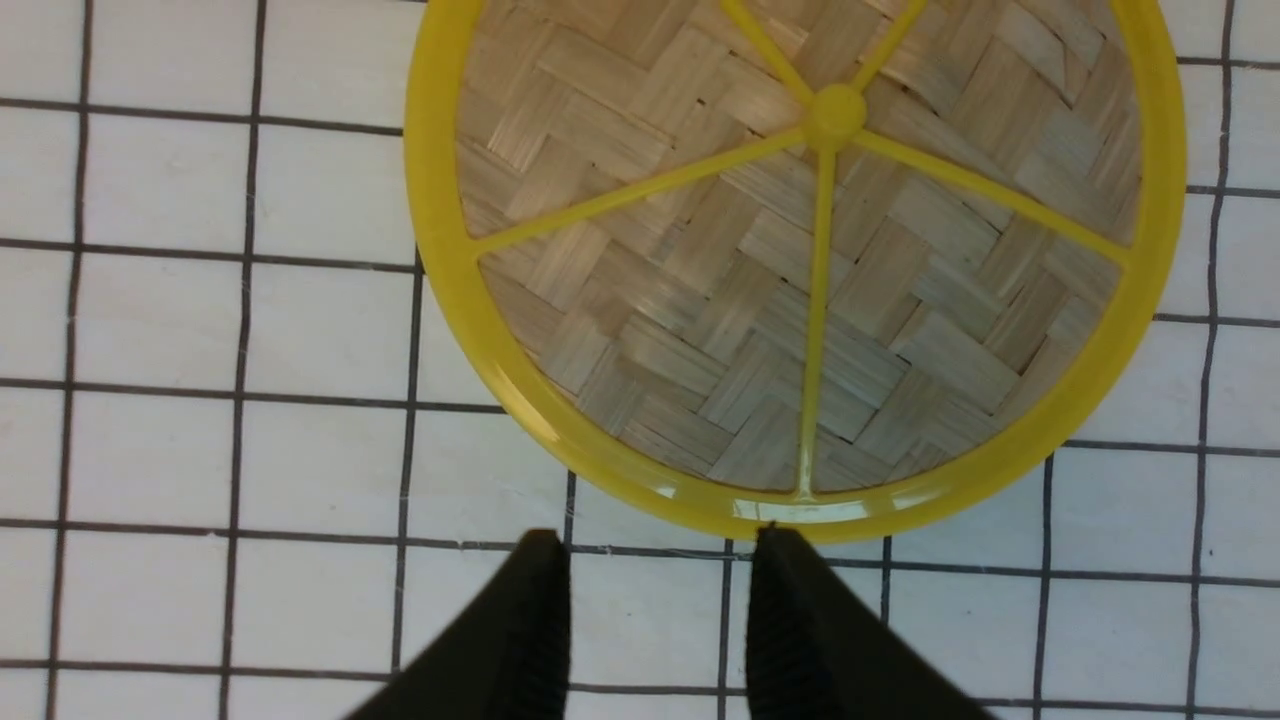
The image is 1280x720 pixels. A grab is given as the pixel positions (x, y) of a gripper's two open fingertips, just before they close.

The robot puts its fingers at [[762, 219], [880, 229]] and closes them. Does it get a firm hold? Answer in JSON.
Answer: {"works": false, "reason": "misses"}

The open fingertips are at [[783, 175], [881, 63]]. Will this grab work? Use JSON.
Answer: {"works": false, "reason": "slips"}

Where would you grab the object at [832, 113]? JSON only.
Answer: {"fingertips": [[764, 98], [901, 142]]}

